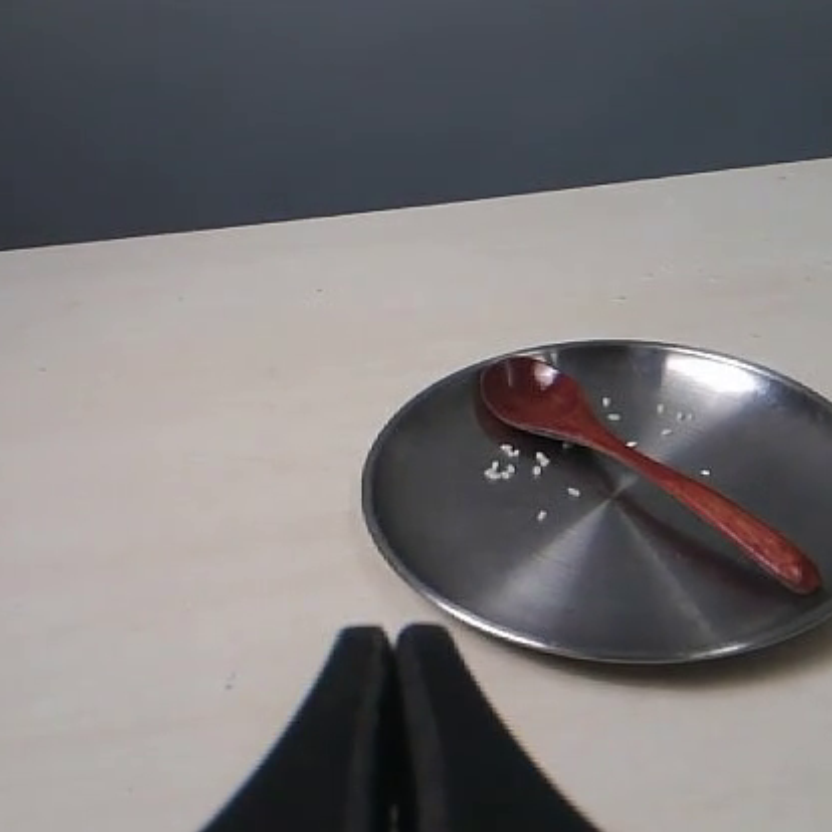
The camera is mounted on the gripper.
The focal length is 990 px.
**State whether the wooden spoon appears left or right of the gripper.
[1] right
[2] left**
[1] right

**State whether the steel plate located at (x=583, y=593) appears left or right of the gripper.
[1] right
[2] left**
[1] right

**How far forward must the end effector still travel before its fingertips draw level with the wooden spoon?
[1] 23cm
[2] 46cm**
[1] 23cm

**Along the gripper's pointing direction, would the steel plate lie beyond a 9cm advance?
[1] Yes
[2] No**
[1] Yes

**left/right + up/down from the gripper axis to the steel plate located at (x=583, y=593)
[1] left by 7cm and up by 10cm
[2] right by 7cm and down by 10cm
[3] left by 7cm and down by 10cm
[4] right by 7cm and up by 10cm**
[2] right by 7cm and down by 10cm

